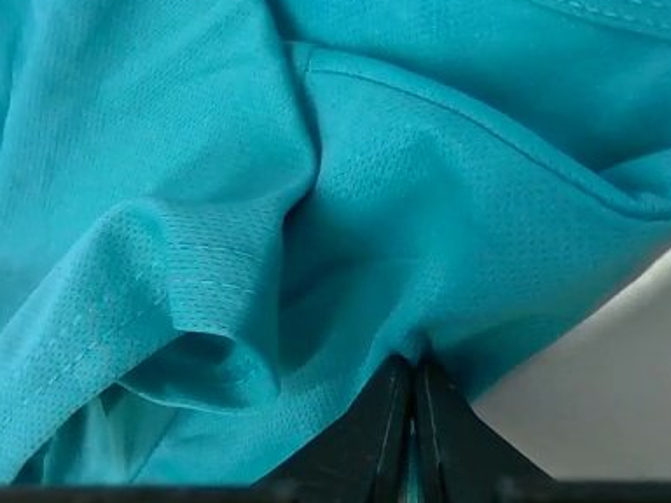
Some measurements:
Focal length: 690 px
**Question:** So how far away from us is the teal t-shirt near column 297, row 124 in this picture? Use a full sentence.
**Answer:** The z-distance from the camera to the teal t-shirt near column 297, row 124 is 148 mm.

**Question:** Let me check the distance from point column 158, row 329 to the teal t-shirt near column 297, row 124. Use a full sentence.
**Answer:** Measured point to point, point column 158, row 329 and the teal t-shirt near column 297, row 124 are 51 mm apart.

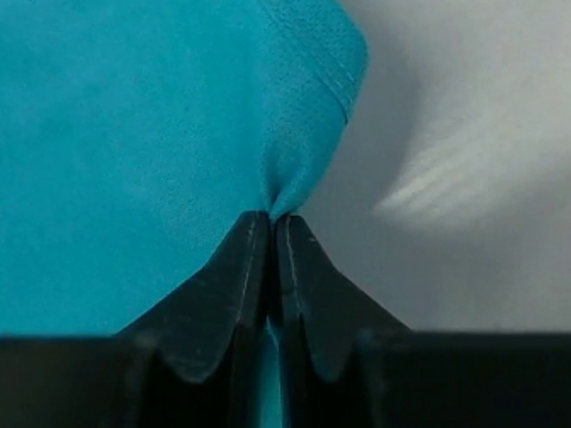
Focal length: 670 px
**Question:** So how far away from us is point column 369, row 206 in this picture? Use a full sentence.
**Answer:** The z-distance from the camera to point column 369, row 206 is 195 mm.

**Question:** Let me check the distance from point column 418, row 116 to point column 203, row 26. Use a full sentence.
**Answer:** Measured point to point, point column 418, row 116 and point column 203, row 26 are 70 mm apart.

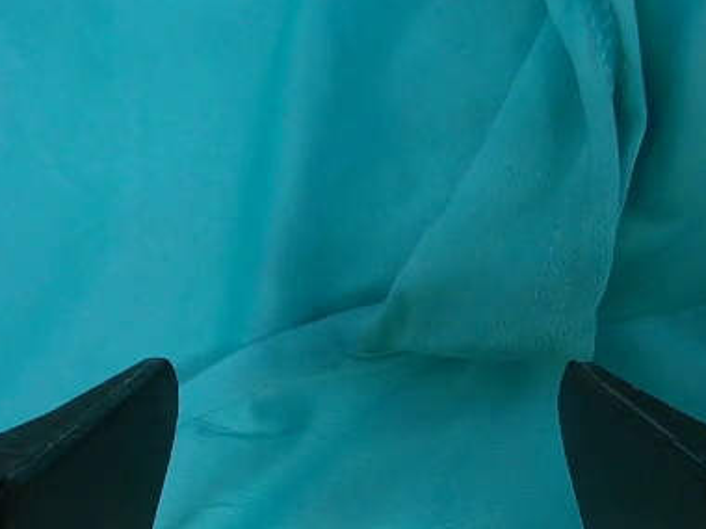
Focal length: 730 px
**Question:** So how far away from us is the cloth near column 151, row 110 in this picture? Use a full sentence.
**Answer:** The z-distance from the camera to the cloth near column 151, row 110 is 201 mm.

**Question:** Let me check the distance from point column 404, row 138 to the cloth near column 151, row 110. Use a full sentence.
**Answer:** Measured point to point, point column 404, row 138 and the cloth near column 151, row 110 are 71 mm apart.

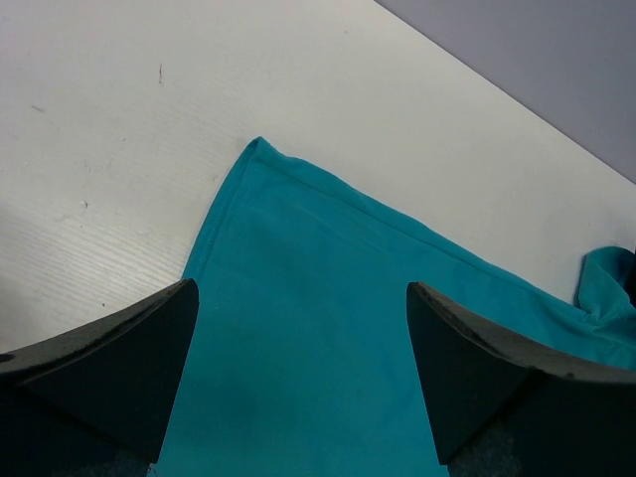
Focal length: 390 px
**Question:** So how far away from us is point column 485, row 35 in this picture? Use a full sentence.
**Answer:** The z-distance from the camera to point column 485, row 35 is 380 mm.

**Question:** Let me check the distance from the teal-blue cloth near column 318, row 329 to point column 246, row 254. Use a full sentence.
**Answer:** Measured point to point, the teal-blue cloth near column 318, row 329 and point column 246, row 254 are 80 mm apart.

